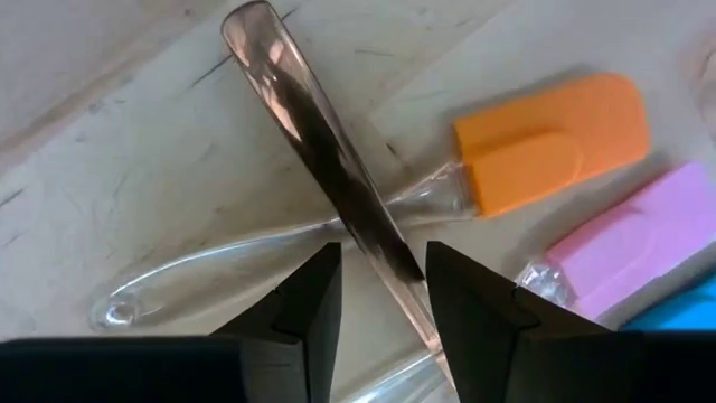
On a mirror-reversed display of this view, which side of the pink spatula at [627, 234] would the brown handle at [375, 242] show up on, right or left?

Right.

Which way should I push the pink spatula at [627, 234] to get it closer to the brown handle at [375, 242]: right or left, from the camera's view?

Left.

